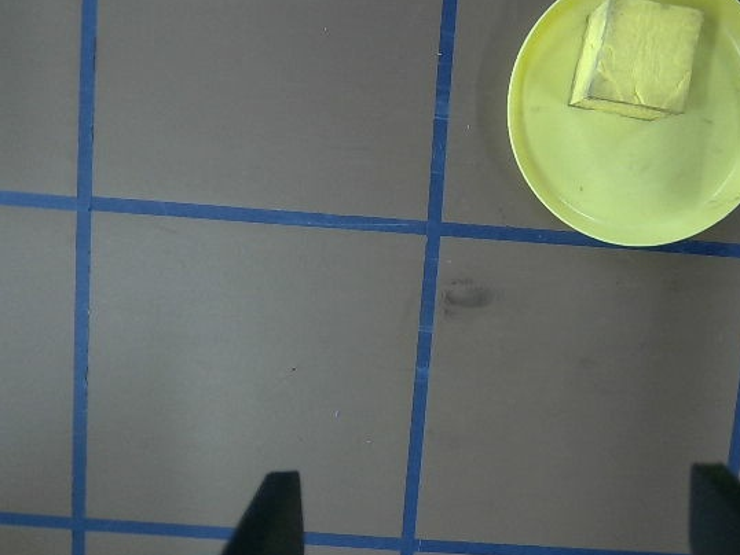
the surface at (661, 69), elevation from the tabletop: 6.0 cm.
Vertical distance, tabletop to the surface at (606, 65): 6.1 cm.
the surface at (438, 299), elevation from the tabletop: 0.0 cm.
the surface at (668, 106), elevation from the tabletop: 6.0 cm.
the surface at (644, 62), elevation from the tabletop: 6.0 cm.
